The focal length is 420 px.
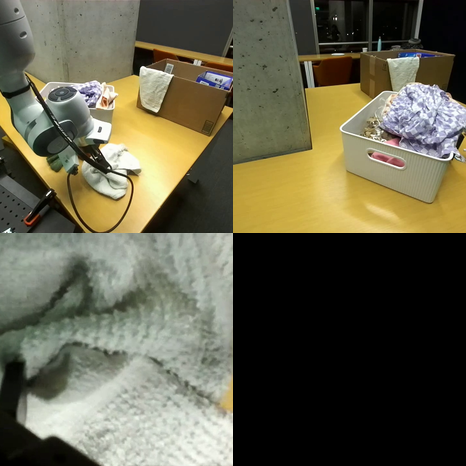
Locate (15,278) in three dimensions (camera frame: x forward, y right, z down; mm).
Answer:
(145, -36, -25)

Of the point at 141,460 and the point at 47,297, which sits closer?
the point at 47,297

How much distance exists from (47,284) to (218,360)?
0.074 metres

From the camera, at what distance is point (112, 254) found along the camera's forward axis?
14.2cm

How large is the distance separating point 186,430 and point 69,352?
62 millimetres

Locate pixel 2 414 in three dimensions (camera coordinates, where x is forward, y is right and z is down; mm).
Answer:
(112, -31, 18)

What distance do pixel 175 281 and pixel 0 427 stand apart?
8.4 centimetres

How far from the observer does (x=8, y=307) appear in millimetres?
153

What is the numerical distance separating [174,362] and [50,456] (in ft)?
0.281

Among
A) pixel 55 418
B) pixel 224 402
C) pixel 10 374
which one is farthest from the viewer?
pixel 224 402

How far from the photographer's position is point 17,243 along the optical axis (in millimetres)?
134

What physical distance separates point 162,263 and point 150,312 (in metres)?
0.018

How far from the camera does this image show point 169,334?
15.6 centimetres

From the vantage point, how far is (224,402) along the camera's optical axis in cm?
25.1

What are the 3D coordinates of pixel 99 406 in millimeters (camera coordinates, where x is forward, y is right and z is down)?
(172, -7, 23)

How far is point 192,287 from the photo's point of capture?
157 mm

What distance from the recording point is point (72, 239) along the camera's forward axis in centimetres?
13.6

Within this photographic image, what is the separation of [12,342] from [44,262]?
0.105ft

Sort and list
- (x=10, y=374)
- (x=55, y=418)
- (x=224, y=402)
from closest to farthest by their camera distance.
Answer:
(x=10, y=374), (x=55, y=418), (x=224, y=402)

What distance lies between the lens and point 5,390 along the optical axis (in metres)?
0.127

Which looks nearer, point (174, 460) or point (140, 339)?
point (140, 339)

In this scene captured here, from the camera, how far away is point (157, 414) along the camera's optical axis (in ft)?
0.569

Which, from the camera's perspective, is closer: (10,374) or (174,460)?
(10,374)
